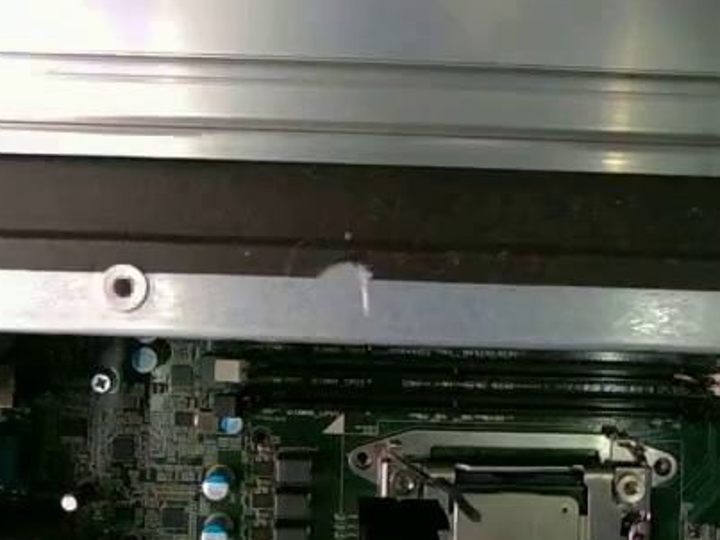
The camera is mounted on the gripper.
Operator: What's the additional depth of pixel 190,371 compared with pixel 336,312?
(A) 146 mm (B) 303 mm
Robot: A
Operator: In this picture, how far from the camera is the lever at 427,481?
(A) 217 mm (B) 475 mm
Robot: A
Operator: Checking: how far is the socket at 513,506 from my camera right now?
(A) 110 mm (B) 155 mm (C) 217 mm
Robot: C
